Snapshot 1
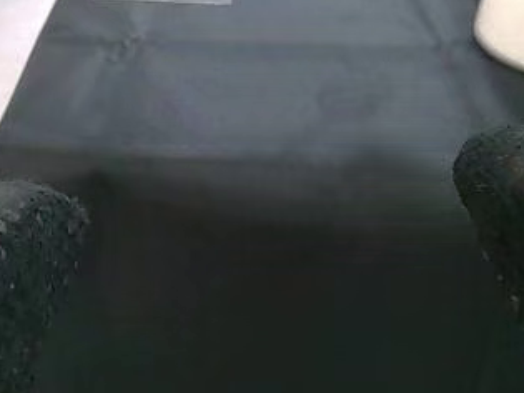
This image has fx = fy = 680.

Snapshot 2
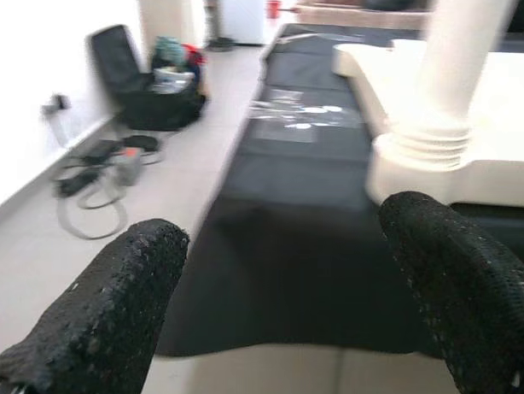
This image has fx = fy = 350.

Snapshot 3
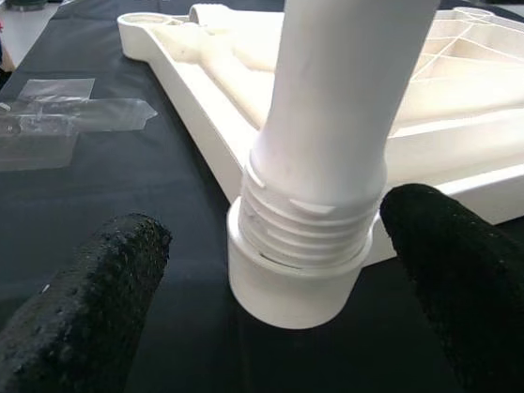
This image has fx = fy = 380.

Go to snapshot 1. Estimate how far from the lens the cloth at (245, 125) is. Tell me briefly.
Estimated at 9.6 inches.
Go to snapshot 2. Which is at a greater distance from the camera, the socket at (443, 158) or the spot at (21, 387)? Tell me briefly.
I think the socket at (443, 158).
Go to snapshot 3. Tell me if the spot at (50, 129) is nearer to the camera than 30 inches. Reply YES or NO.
YES.
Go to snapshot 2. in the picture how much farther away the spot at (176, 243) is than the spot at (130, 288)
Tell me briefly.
1.1 inches, approximately.
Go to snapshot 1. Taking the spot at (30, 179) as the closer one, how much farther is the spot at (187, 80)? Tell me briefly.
I'd say 1.4 inches.
